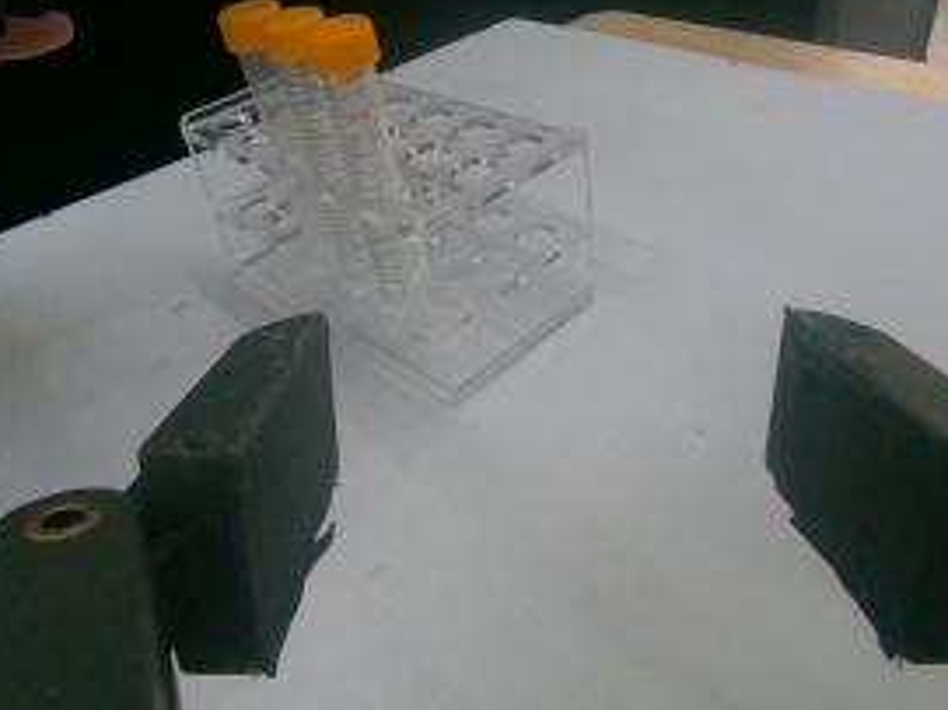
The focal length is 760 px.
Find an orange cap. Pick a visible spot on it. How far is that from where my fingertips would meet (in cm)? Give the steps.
Where the fingertips would meet: pixel (559, 418), depth ≈ 11.2 cm
Orange cap: pixel (344, 36), depth ≈ 21.7 cm
Ahead = object depth - fingertip depth = 21.7 - 11.2 = 10.5 cm
Right of the fingertips ≈ -5.3 cm
Down from the fingertips ≈ -10.3 cm
Distance = √(ahead² + right² + down²) = √(10.5² + (-5.3)² + (-10.3)²) = 15.6 cm
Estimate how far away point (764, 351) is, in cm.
27.7
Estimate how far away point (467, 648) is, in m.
0.203
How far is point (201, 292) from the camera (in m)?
0.351
